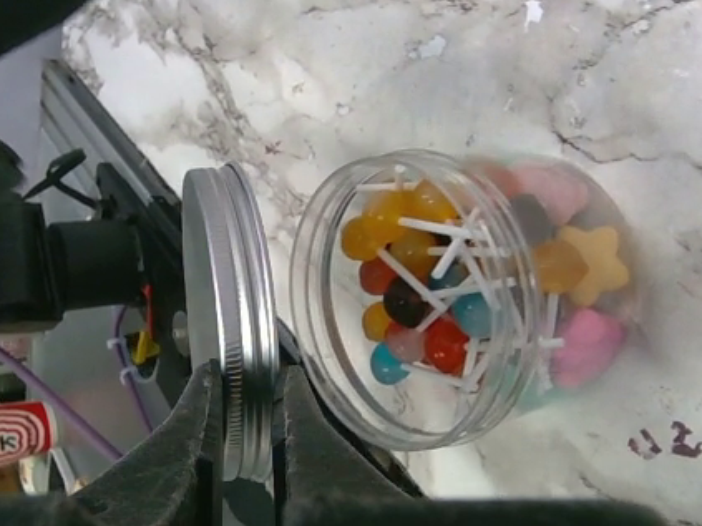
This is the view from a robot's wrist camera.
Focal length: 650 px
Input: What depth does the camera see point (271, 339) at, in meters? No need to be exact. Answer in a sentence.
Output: The z-distance from the camera to point (271, 339) is 0.14 m.
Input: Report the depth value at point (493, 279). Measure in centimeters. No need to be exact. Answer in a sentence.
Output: The distance from the camera to point (493, 279) is 15 cm.
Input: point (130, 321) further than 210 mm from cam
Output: Yes.
